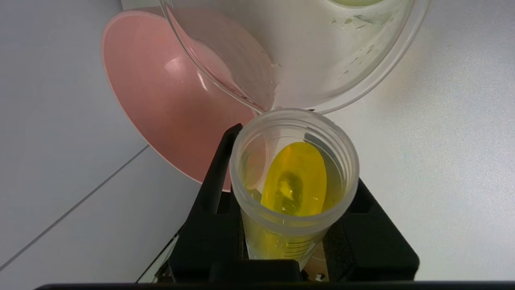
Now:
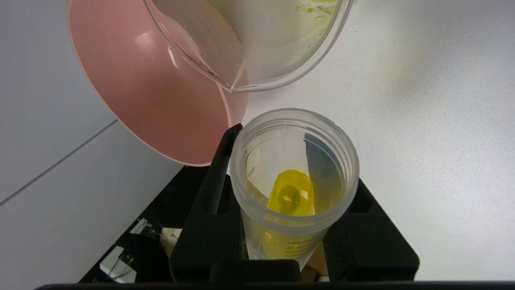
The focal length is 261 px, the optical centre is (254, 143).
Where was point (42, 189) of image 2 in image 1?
[79, 216]
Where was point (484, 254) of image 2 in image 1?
out of view
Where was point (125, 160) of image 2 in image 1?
[157, 184]
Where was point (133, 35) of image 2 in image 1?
[163, 62]
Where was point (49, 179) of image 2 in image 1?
[85, 207]
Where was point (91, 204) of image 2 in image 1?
[124, 229]
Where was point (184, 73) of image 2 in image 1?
[214, 96]
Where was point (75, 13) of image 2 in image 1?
[108, 44]
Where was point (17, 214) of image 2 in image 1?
[56, 242]
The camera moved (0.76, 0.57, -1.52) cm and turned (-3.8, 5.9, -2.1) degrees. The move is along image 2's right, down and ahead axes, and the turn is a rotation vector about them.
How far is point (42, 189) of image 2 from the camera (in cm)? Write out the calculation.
In image 1: (79, 216)
Lens distortion: small
Without the rotation = (79, 216) rotated by (3.8, -5.9, 2.1) degrees = (38, 195)
Parallax in y = 195 - 189 = 6 px, too small to triangulate
Depth ≈ 32.6 cm
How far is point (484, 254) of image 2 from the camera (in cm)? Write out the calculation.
In image 1: out of view, so can't triangulate
Depth ≈ 24.0 cm
